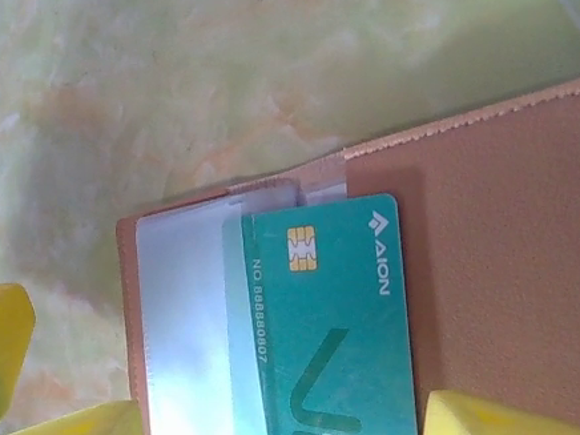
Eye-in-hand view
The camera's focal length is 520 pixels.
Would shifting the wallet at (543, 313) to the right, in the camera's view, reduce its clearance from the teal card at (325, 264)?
no

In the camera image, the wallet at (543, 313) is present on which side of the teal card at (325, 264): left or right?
right

